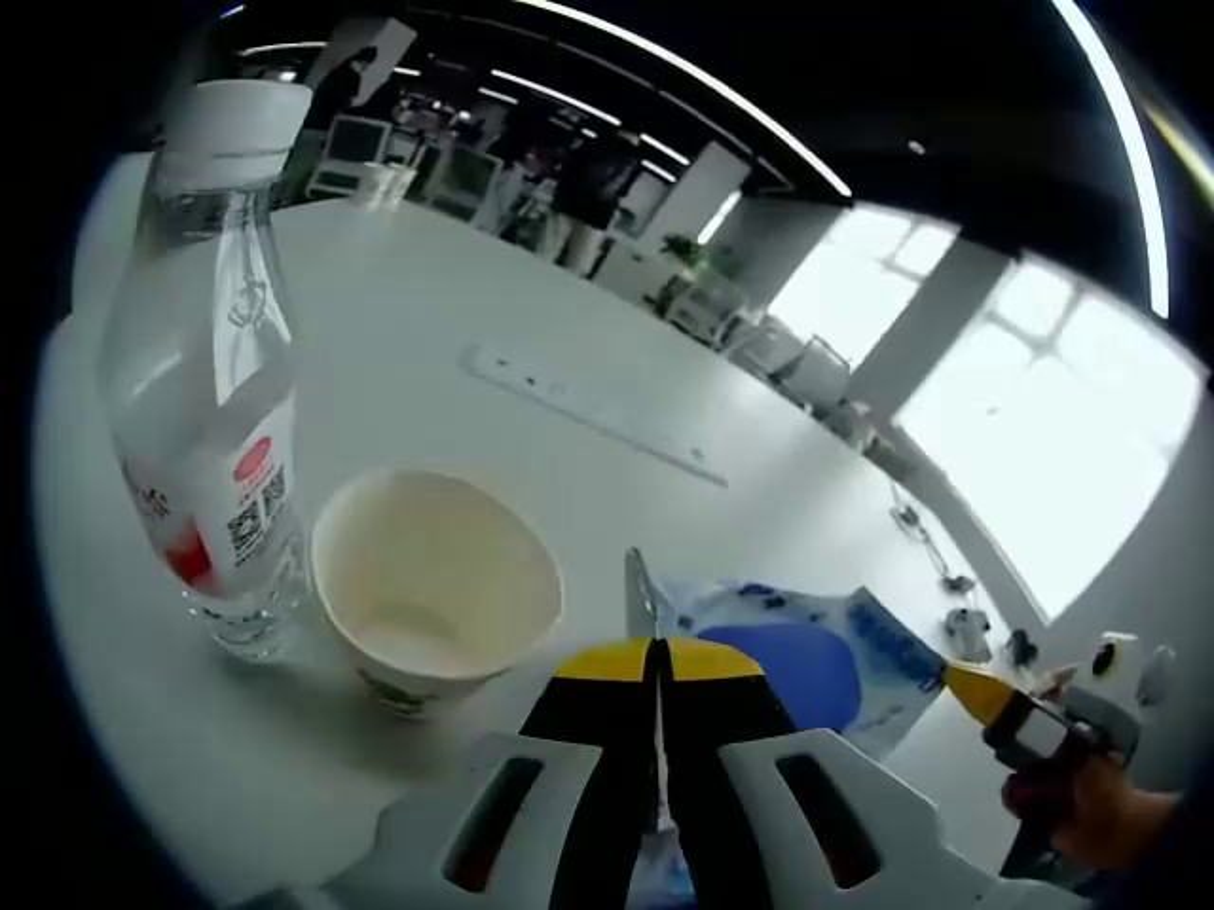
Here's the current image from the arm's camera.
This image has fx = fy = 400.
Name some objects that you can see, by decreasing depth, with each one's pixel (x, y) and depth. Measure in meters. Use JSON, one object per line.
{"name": "green potted plant", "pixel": [691, 256], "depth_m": 3.076}
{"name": "office chair", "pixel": [712, 306], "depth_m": 2.989}
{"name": "office chair", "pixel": [820, 376], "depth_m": 2.151}
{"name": "office chair", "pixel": [458, 184], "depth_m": 1.944}
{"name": "white power strip", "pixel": [501, 368], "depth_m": 0.352}

